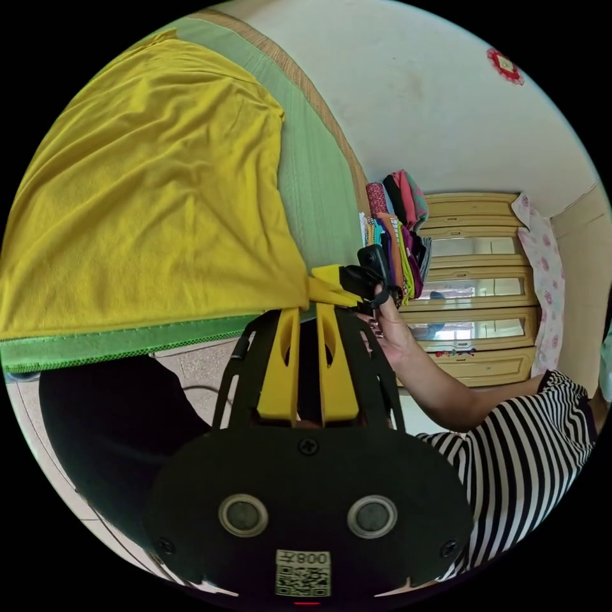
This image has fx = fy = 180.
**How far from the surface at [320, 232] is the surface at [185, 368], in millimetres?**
Approx. 645 mm.

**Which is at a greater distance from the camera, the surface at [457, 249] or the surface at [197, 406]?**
The surface at [457, 249].

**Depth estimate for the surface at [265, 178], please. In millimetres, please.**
Approx. 189 mm.

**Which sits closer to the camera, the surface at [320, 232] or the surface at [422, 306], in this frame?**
The surface at [320, 232].

